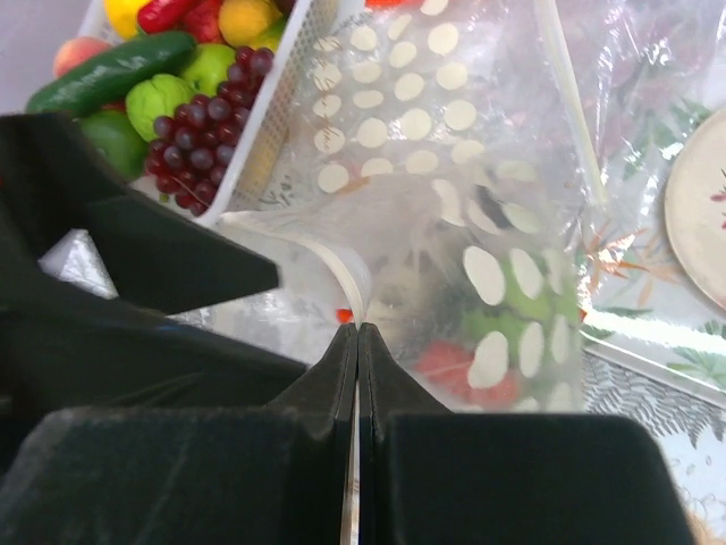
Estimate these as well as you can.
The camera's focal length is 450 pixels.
- range to the surface at (296, 50): 415 mm
- the surface at (40, 131) or the surface at (649, 334) nearer camera: the surface at (40, 131)
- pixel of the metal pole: metal pole not visible
- camera depth of the cucumber: 410 mm
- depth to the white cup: not visible
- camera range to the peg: no peg in view
- camera-to-white basket distance: 425 mm
